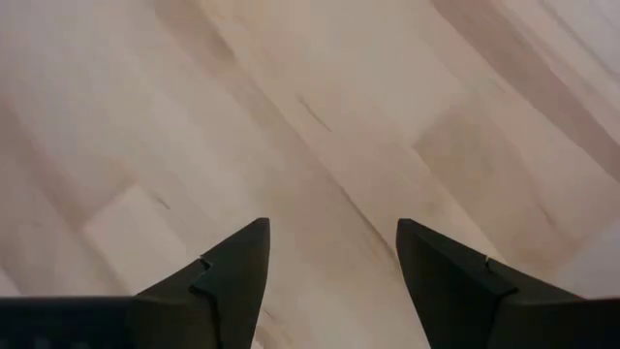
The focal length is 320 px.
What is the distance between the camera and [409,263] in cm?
9.7

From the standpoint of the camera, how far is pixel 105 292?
178 mm

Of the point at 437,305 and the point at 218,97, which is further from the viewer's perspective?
the point at 218,97

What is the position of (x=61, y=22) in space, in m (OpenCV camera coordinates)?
(-0.146, -0.092, 0.186)

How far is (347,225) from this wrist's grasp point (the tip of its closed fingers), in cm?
6.9

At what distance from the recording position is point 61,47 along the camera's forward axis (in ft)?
0.608

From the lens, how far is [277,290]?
0.176 meters

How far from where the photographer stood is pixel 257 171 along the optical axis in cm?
17.9

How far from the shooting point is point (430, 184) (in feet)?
0.578

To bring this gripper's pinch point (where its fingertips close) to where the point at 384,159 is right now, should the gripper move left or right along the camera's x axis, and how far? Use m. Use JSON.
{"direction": "right", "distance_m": 0.032}

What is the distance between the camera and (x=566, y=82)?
17.7cm

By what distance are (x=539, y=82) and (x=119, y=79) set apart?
241 millimetres

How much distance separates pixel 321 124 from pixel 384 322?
0.378 ft

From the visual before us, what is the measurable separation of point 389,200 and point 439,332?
0.328 feet

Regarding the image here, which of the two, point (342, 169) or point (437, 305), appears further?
point (342, 169)

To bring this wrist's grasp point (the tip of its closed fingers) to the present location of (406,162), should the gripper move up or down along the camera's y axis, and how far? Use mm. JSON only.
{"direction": "up", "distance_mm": 27}

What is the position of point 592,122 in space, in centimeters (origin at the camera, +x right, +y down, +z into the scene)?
(16.0, -3.1, 17.5)

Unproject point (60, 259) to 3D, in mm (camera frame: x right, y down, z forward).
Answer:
(-142, 47, 179)

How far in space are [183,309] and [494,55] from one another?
0.662 ft

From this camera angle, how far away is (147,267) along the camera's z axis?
0.584ft

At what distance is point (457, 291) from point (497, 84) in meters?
0.150

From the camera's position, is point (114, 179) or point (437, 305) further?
point (114, 179)

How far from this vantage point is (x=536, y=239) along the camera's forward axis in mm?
173

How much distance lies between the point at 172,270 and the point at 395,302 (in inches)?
4.95

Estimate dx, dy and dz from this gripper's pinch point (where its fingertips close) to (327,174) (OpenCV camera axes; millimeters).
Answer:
(1, -20, 69)
